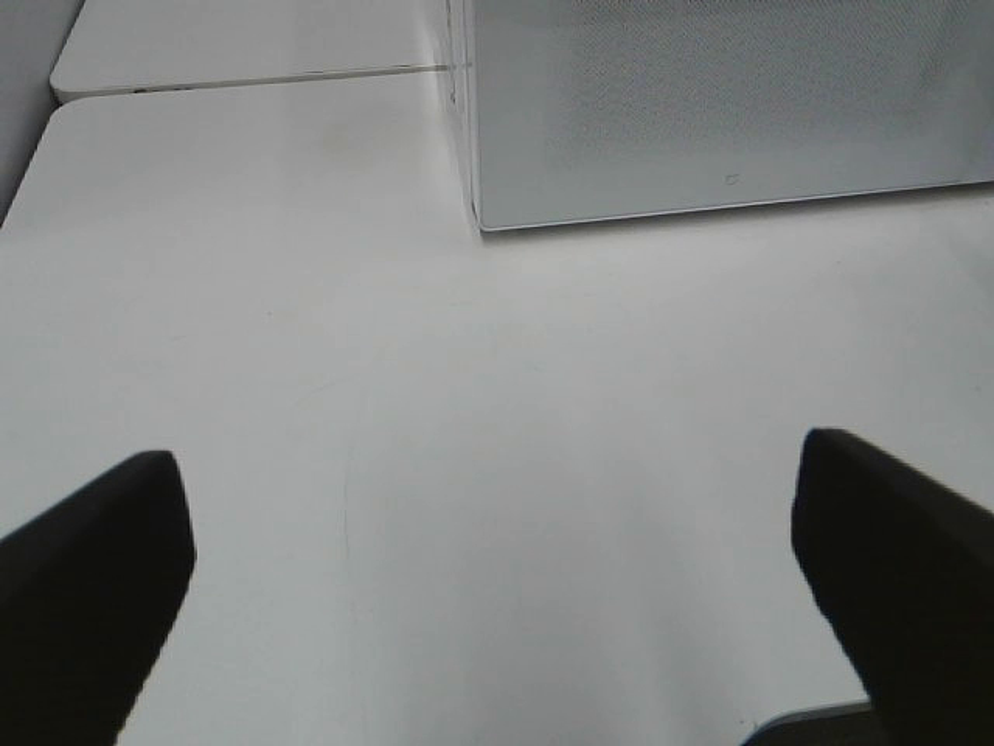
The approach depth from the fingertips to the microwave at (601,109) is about 385mm.
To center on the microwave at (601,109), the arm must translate right.
